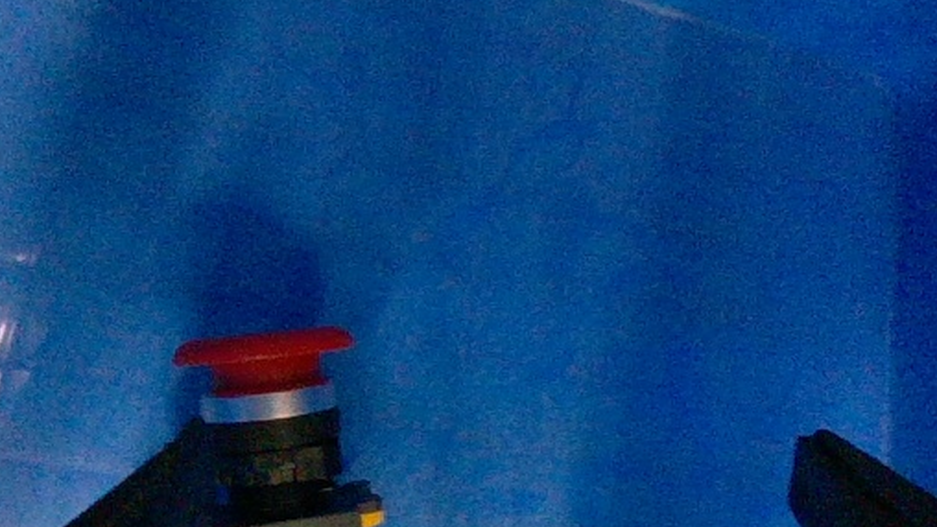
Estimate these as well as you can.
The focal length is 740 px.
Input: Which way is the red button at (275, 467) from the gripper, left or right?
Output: left
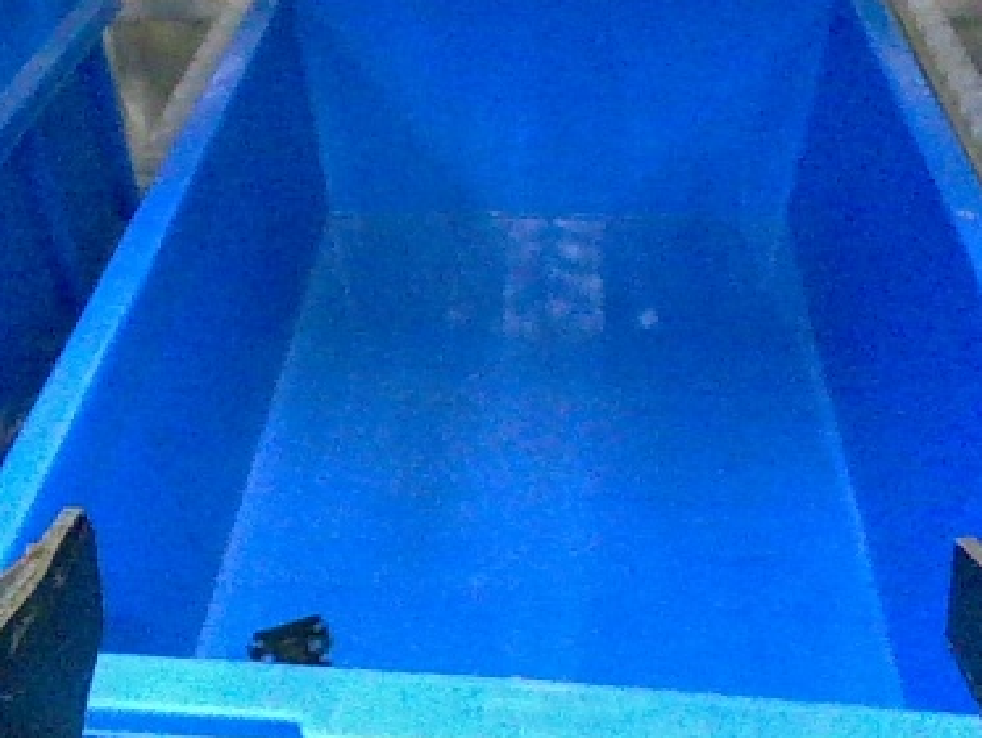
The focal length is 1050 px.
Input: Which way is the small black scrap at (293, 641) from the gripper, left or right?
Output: left
